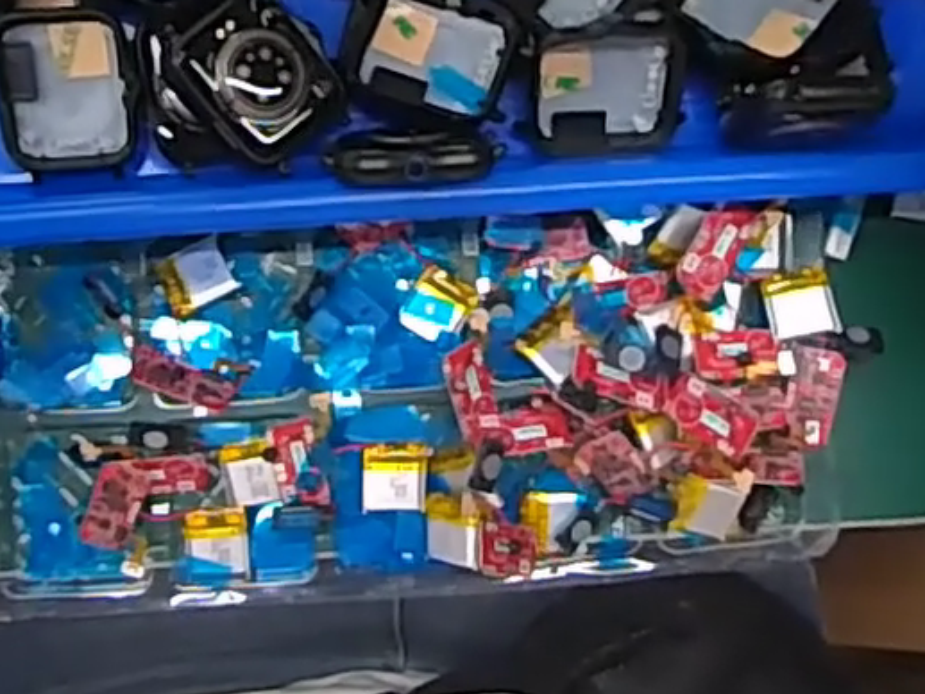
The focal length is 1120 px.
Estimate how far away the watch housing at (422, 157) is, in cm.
30.2
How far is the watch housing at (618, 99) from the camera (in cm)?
31.4
